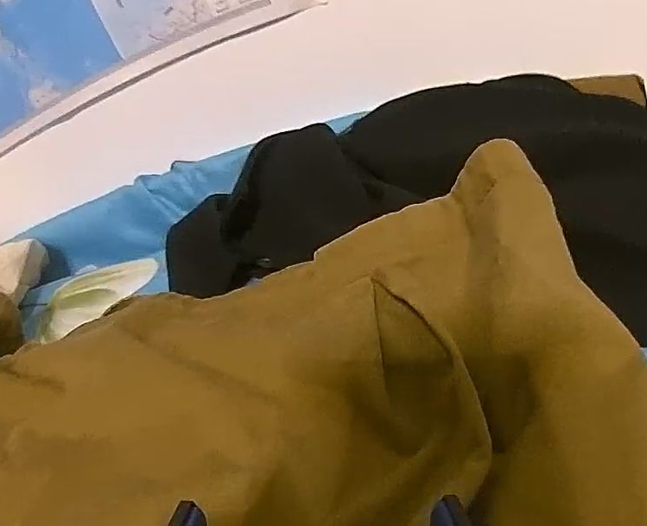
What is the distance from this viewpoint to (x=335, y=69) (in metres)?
0.412

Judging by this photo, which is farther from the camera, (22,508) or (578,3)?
(578,3)

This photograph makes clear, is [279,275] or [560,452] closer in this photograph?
[560,452]

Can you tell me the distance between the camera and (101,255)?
50.8cm

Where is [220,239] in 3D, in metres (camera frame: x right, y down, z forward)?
(-0.064, -0.016, 0.337)

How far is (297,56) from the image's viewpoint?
40.9 cm

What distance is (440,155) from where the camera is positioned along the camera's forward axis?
11.04 inches

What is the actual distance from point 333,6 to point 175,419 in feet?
1.053

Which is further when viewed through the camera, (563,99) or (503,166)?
(563,99)

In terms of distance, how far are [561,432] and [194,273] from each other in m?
0.256

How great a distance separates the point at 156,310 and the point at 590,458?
217mm

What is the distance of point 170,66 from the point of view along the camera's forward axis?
0.421 m

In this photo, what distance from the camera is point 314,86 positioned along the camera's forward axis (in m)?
0.423

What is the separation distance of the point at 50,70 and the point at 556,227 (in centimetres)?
43.4

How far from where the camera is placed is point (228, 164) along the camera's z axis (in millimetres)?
458

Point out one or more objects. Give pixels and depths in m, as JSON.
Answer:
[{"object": "black garment", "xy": [572, 192], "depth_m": 0.244}]

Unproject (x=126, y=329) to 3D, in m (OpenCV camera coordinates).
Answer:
(-0.100, 0.031, 0.259)

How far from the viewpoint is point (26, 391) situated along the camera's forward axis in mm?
265
